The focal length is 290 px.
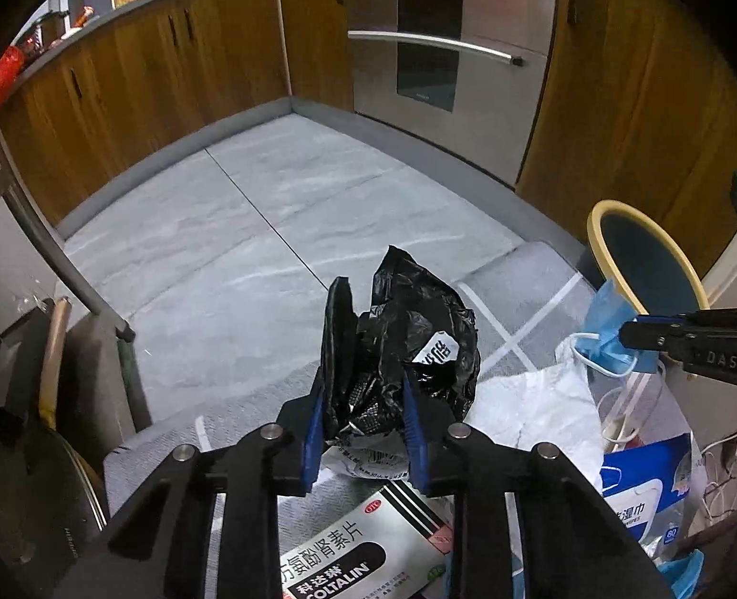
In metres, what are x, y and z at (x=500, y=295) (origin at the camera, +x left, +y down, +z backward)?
(-0.118, -0.004, -0.244)

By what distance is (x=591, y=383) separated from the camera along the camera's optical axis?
0.626ft

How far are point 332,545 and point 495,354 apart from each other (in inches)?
7.04

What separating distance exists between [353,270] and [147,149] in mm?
1025

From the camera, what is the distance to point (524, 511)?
0.05m

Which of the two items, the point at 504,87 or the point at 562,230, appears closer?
the point at 504,87

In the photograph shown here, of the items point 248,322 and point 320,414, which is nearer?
point 320,414

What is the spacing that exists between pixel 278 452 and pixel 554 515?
0.07 metres

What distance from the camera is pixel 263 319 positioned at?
504 mm

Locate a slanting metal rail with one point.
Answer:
(56, 251)

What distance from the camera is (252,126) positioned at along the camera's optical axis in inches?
41.92

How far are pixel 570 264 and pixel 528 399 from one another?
0.17m

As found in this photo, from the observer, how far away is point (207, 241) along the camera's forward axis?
2.077 ft

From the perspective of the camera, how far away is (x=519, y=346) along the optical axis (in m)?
0.21

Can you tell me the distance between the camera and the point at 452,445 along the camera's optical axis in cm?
6.9

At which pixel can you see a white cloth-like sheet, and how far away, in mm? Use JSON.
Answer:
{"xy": [534, 408], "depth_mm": 185}

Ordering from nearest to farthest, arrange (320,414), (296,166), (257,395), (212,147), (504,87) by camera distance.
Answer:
1. (320,414)
2. (257,395)
3. (504,87)
4. (296,166)
5. (212,147)

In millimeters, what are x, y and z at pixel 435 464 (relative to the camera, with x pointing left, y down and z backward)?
(-17, 41, -64)

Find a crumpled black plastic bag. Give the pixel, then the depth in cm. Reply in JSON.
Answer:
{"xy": [413, 336], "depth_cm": 11.8}

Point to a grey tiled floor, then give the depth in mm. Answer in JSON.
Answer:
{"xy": [251, 221], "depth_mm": 668}

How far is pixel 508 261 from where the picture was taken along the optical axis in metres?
0.27
